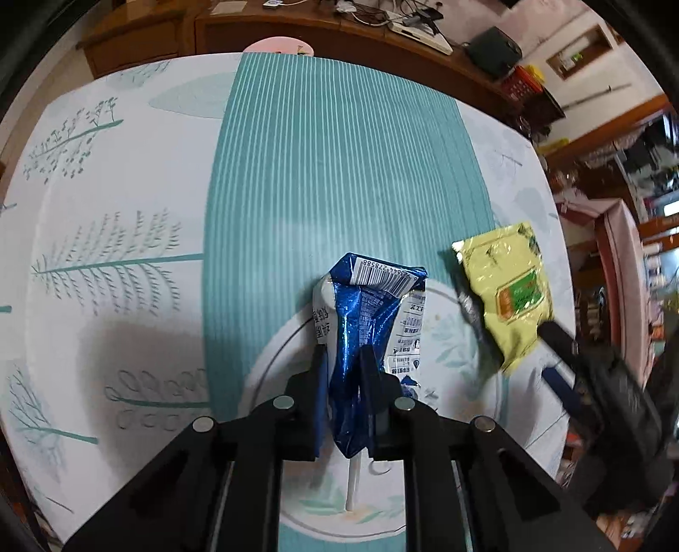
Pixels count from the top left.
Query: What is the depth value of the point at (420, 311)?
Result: 0.133 m
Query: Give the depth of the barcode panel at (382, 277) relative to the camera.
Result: 0.120 m
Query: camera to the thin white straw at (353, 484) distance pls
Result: 0.127 m
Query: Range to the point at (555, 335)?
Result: 0.130 m
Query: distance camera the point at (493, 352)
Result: 0.173 m
